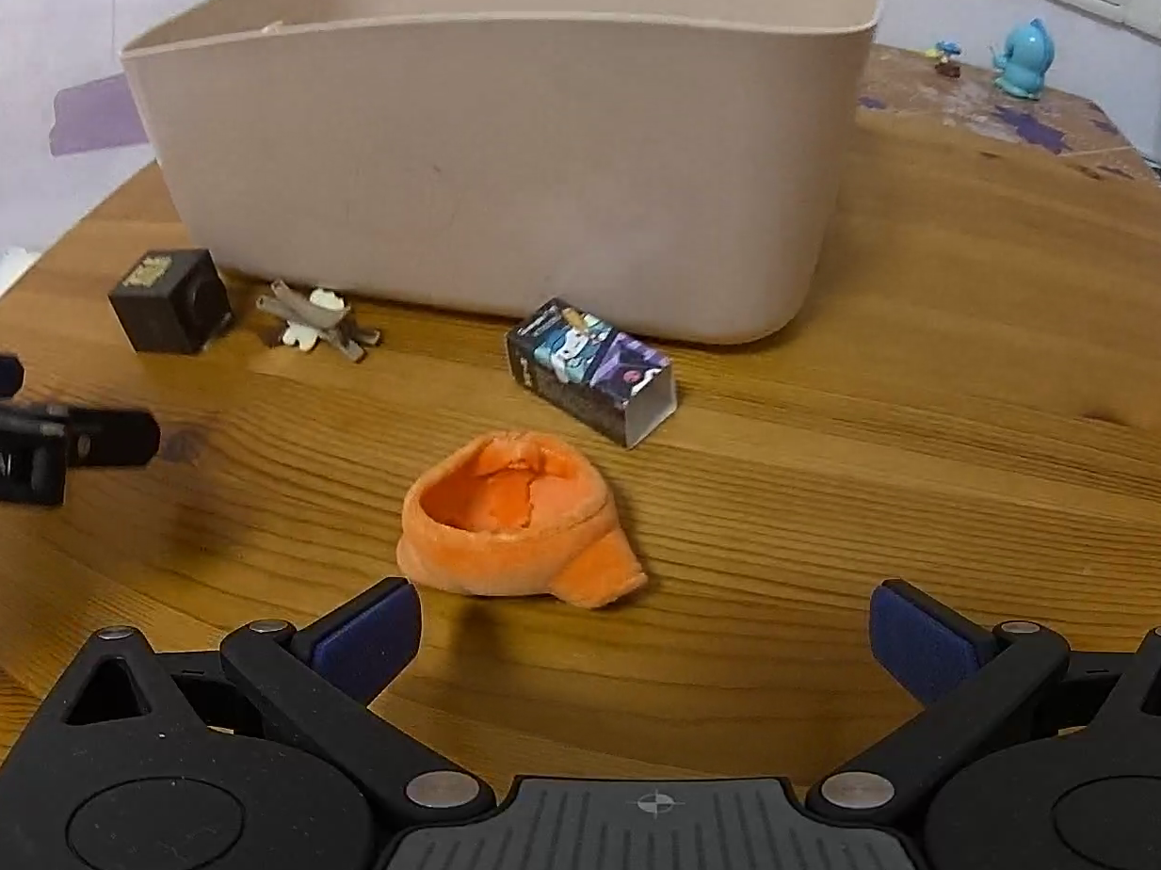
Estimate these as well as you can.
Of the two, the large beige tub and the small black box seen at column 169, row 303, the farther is the small black box.
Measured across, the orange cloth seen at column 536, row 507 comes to five centimetres.
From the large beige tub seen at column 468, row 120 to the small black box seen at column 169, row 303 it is fourteen centimetres.
